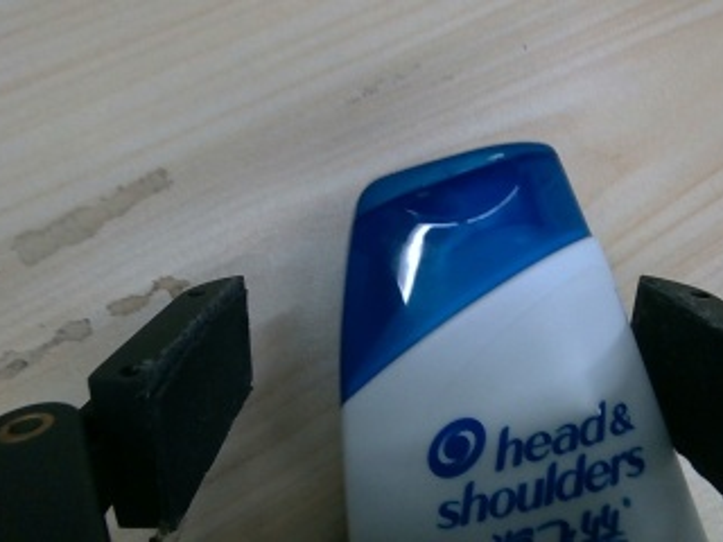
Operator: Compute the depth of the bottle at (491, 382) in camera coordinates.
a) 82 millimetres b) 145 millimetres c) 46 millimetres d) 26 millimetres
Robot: a
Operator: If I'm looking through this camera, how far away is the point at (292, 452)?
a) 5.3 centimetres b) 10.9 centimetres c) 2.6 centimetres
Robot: b
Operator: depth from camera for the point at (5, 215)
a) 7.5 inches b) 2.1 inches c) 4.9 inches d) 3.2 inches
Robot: c
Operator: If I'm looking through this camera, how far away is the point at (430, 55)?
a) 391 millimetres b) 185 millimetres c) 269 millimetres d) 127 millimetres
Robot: d
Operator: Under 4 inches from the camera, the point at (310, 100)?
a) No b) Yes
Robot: a
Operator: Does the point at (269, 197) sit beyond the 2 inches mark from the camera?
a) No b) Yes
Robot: b
